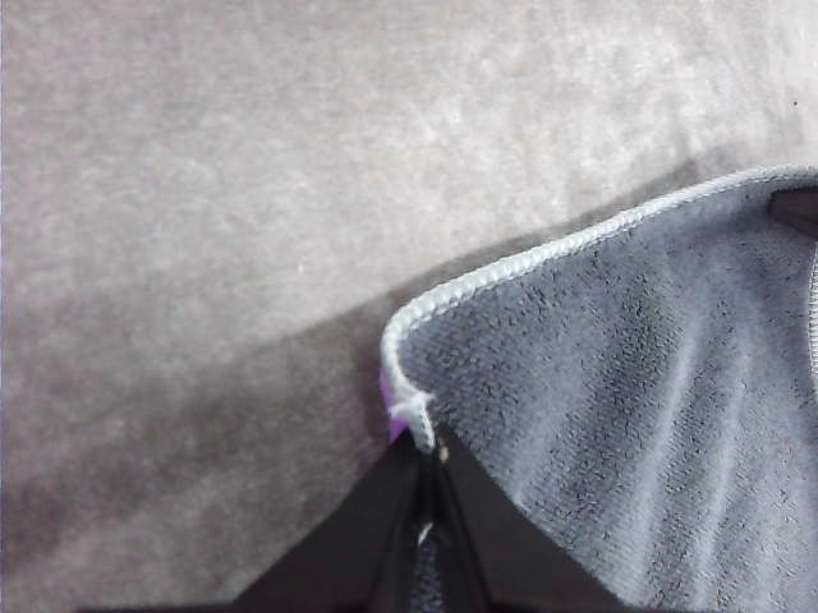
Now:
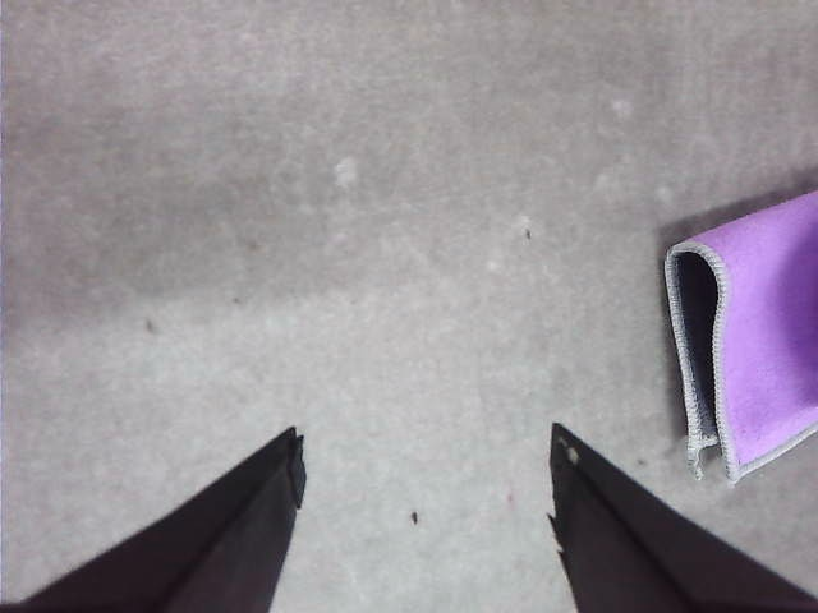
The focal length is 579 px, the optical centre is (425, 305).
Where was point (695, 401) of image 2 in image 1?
out of view
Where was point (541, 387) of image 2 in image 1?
out of view
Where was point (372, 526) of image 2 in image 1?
out of view
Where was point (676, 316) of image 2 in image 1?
out of view
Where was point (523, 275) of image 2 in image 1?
out of view
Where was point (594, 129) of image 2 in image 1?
out of view
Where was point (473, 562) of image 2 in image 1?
out of view
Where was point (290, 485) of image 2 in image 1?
on the gripper
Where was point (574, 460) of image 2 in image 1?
on the gripper
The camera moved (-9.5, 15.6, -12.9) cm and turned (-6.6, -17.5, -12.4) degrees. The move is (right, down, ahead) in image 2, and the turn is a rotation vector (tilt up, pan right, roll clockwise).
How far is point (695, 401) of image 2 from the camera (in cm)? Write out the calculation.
Match in image 1: out of view, so can't triangulate
Estimated depth ≈ 27.8 cm
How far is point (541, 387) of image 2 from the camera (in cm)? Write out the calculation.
Match in image 1: out of view, so can't triangulate
Estimated depth ≈ 25.5 cm
